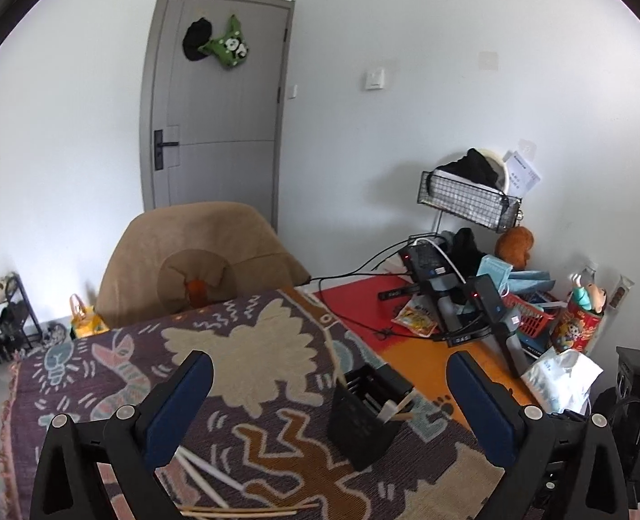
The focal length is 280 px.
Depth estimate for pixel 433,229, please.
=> 87.9 cm
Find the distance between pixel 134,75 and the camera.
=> 101.2 cm
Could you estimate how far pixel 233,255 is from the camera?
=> 69.0 cm
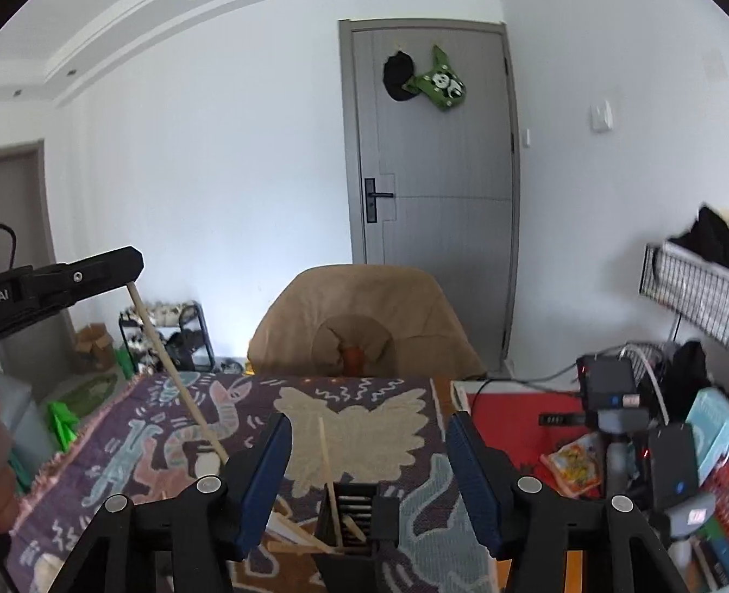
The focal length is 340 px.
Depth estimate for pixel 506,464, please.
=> 8.1 cm
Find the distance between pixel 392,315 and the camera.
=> 75.0 cm
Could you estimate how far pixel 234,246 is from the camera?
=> 185.6 cm
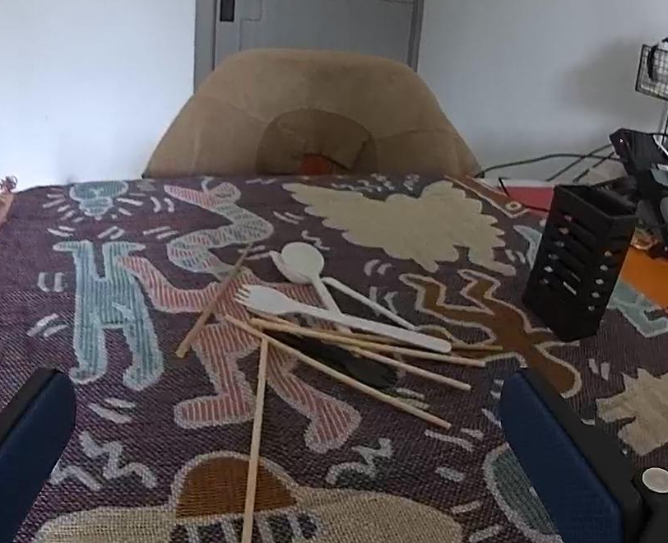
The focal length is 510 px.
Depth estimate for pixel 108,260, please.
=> 46.1 cm
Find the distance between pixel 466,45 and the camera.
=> 158.3 cm
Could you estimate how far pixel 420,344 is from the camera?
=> 39.4 cm
